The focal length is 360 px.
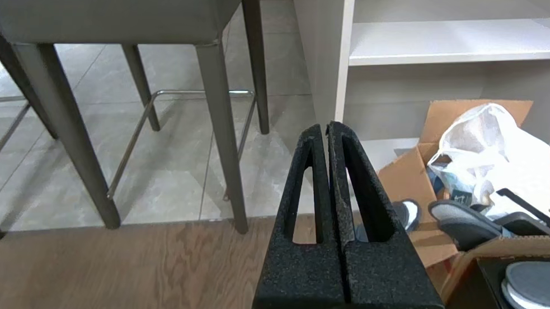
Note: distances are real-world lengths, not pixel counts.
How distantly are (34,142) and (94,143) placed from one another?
20.1 centimetres

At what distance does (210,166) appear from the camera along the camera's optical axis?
43.59 inches

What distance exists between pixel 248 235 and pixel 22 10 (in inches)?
25.04

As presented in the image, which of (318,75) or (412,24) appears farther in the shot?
(318,75)

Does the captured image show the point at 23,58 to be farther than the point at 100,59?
No

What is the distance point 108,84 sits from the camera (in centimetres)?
149.4

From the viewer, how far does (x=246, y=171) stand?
108.5cm

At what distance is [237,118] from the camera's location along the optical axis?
1.28 meters

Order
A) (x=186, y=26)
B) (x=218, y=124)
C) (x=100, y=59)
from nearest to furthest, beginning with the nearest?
1. (x=186, y=26)
2. (x=218, y=124)
3. (x=100, y=59)

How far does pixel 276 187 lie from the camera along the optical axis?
1.03 meters

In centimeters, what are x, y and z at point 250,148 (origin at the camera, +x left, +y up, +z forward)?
(7.3, 1.8, 116.1)

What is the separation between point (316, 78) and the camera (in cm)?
104.1

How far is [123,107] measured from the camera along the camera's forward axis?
136.3 cm

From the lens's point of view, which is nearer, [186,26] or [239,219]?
[186,26]

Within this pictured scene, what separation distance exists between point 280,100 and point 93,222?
0.73 m

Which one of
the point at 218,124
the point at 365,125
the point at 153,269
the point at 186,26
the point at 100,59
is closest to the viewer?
the point at 186,26

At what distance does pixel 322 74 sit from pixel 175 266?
23.40 inches

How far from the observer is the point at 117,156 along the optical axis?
3.815 ft

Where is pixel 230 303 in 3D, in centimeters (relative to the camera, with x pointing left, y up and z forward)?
(9.4, -32.3, 79.2)

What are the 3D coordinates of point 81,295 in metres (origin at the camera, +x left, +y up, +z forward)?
(0.426, -0.312, 0.832)

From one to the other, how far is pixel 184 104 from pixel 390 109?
29.28 inches

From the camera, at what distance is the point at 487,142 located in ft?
2.33

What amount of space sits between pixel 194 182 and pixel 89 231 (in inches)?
11.38
